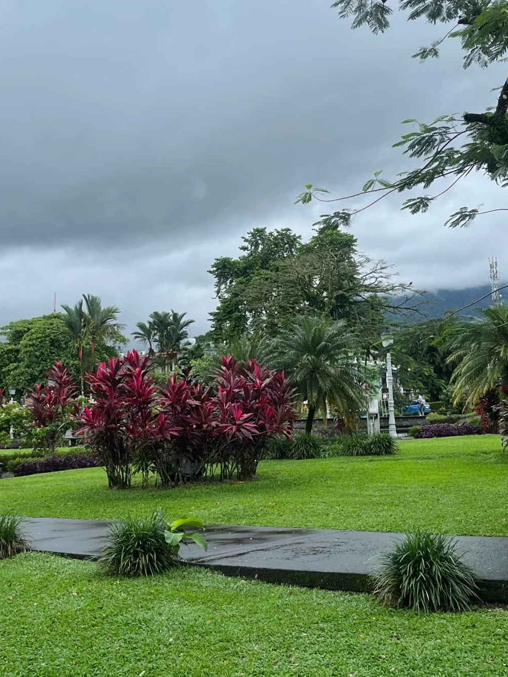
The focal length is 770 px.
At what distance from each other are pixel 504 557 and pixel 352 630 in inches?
67.2

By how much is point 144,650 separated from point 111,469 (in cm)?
915

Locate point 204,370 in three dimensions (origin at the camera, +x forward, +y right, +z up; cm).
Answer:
(2150, -135, -83)

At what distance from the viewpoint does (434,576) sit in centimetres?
450

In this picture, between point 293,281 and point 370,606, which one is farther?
point 293,281

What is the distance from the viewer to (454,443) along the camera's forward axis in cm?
2318

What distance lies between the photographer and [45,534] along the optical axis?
7.95 metres

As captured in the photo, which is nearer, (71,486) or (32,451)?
(71,486)

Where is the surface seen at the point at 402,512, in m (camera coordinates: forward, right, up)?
(8.37, 1.59, -1.84)

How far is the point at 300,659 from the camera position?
3665 millimetres

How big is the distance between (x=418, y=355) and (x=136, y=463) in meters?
15.7

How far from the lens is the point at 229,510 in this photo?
30.9ft

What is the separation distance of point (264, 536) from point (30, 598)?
2.42 metres

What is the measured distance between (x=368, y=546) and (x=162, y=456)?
6.99 meters

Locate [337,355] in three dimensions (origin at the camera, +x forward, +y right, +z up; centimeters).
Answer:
(2109, 227, -44)

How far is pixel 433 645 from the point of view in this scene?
376cm

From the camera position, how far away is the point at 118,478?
13.0 metres

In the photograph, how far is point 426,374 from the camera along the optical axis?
3102 cm

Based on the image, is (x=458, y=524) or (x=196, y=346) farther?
(x=196, y=346)

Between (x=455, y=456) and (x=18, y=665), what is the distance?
14.6 meters

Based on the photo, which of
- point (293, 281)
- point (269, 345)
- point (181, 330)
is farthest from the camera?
point (181, 330)

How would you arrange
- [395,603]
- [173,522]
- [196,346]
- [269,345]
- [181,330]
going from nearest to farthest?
1. [395,603]
2. [173,522]
3. [269,345]
4. [196,346]
5. [181,330]

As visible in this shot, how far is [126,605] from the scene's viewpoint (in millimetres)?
4843
